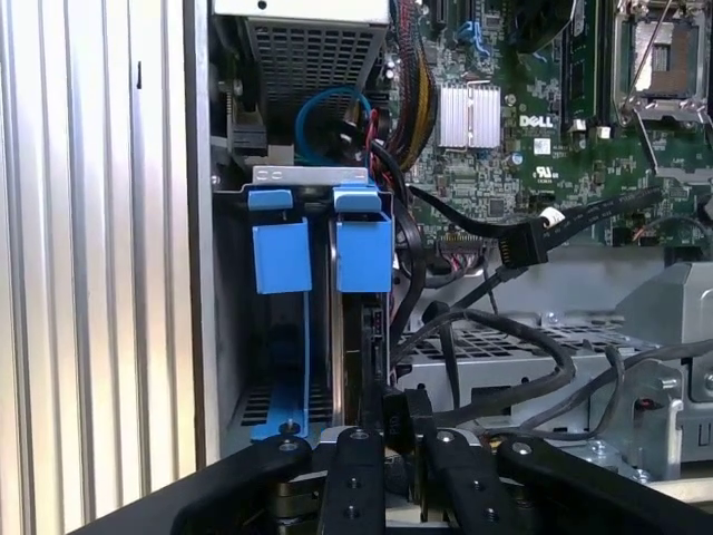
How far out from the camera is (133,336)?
1.021 ft

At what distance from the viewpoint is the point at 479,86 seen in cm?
31.2

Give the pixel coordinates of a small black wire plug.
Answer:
(398, 408)

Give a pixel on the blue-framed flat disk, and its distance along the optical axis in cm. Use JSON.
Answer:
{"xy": [359, 346], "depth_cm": 17.6}

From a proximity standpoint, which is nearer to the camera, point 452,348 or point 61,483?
point 452,348

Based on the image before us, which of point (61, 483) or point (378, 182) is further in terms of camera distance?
point (61, 483)

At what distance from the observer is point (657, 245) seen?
1.119 ft

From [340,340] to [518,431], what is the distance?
0.408 ft

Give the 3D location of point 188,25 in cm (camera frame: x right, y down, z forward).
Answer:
(-5.7, -8.4, 14.8)

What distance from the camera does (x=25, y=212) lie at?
0.296 meters

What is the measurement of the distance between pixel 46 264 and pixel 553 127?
0.374m

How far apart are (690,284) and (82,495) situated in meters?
0.425

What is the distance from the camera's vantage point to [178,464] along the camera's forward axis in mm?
320

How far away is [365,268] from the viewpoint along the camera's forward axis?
168 millimetres

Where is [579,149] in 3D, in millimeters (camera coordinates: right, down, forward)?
(166, -91, 327)

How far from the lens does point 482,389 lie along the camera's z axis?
245 mm

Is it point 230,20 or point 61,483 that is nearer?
point 230,20

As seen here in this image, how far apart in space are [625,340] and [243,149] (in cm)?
26.6

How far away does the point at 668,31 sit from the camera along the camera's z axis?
1.082ft
